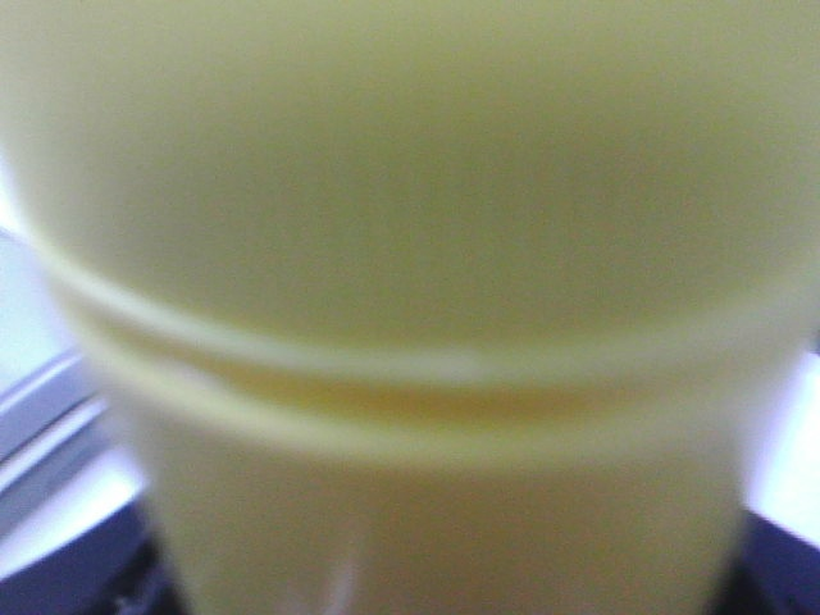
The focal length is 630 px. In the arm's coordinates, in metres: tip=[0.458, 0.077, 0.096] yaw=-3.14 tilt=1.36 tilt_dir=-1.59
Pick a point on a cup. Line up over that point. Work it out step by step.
Cup: pixel (433, 287)
Going straight down, the gripper lands at: (422, 465)
Gap right in the image ≈ 0.001 m
Gap up in the image ≈ 0.039 m
Image right, in the arm's axes = (cos(yaw), sin(yaw)) = (cos(-3.14), sin(-3.14)) = (-1.000, -0.002)
Image up, in the arm's axes = (-sin(yaw), cos(yaw)) = (0.002, -1.000)
Move = gap right * image right + gap up * image up = 0.001 * (-1.000, -0.002) + 0.039 * (0.002, -1.000) = (-0.001, -0.039) m
Goal = tip + move = (0.458, 0.077) + (-0.001, -0.039) = (0.457, 0.038) m
Length of the move = sqrt((-0.001)^2 + (-0.039)^2) = 0.039 m
Lined up already (within 0.02 m)? 0.039 >= 0.02, so no
